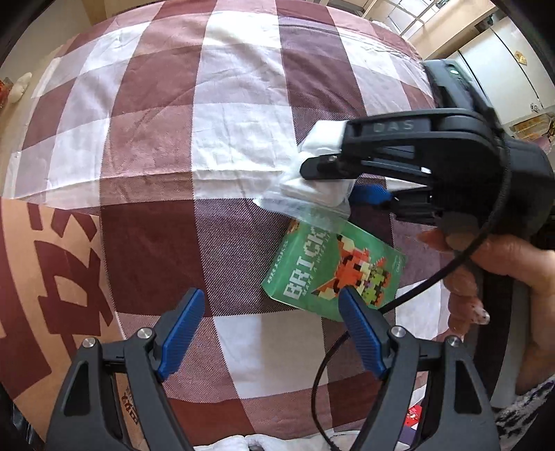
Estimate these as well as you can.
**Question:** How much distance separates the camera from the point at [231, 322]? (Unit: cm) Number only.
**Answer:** 19.4

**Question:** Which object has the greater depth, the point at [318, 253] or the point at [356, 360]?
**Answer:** point at [356, 360]

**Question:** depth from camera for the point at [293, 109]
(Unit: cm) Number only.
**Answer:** 21.7

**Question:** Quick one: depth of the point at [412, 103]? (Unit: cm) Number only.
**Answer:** 25.5

